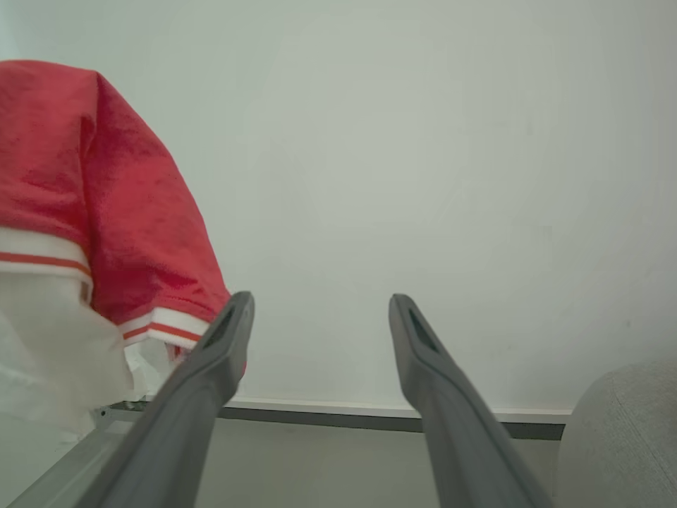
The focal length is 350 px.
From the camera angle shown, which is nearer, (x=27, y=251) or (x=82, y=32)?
(x=27, y=251)

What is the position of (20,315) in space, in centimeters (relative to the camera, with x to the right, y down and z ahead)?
(-13.6, 2.6, 13.8)

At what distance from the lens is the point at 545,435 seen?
2.199 ft

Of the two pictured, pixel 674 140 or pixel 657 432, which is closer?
pixel 657 432

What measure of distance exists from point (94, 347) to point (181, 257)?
2.45 inches

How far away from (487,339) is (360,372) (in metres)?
0.272

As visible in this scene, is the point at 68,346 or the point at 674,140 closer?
the point at 68,346

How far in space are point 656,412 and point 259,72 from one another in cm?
70.2

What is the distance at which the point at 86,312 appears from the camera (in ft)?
0.523

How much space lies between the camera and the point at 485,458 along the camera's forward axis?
0.058 m

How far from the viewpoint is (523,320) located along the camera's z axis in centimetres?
62.3

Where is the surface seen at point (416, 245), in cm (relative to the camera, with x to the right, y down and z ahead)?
(13.9, -1.4, 63.4)

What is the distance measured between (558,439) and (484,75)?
68.0 cm

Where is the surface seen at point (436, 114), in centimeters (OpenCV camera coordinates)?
(15.3, -21.8, 56.5)

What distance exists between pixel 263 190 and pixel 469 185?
0.372 metres

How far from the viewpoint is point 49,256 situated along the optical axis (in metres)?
0.143

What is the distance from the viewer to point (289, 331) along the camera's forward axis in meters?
0.763

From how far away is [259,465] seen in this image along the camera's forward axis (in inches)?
28.76

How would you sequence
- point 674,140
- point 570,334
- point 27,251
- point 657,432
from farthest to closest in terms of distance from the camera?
point 570,334
point 674,140
point 657,432
point 27,251

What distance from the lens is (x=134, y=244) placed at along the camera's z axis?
0.171m

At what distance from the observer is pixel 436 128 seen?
57.0cm

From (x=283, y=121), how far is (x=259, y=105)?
5.1 cm

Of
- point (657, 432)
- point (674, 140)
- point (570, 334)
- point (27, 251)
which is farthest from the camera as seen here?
point (570, 334)
